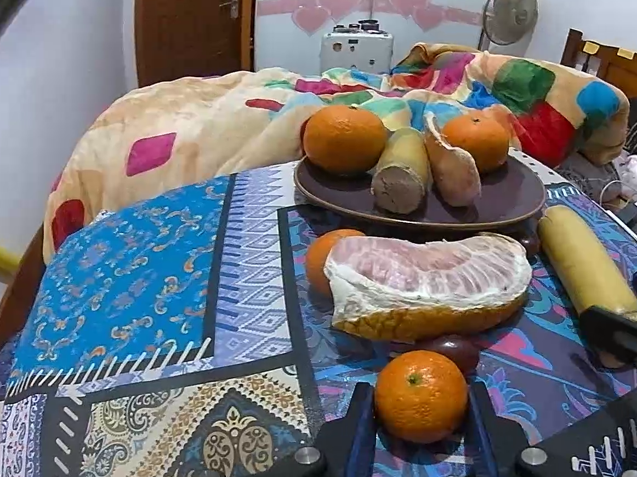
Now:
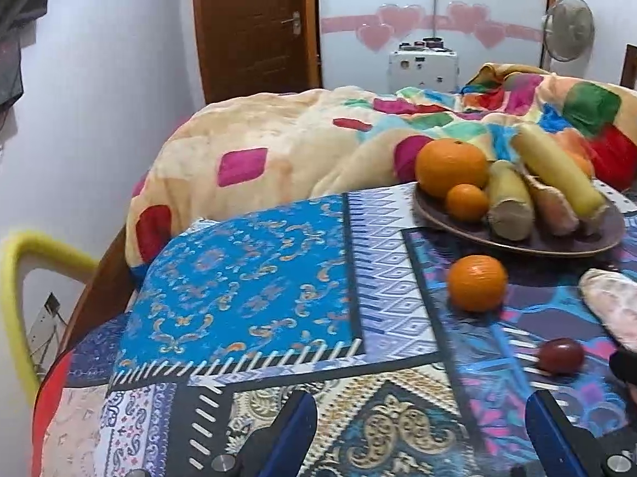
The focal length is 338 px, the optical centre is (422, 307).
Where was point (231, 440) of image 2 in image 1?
[84, 458]
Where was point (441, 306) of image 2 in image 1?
[305, 296]
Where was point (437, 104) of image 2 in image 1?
[361, 84]
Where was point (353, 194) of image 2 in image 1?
[242, 174]
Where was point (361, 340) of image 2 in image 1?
[211, 340]
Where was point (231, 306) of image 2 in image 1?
[101, 305]
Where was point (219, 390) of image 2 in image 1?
[80, 400]
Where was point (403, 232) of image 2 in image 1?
[280, 211]
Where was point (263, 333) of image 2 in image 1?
[122, 335]
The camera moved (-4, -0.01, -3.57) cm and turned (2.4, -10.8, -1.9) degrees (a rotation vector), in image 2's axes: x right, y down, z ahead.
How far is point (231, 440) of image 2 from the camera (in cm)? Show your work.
In image 1: (84, 458)
Lens distortion: too large to triangulate
Depth by eye ≈ 13.9 cm
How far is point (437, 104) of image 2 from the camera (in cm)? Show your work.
In image 1: (361, 84)
Lens distortion: too large to triangulate
Depth by eye ≈ 91.4 cm
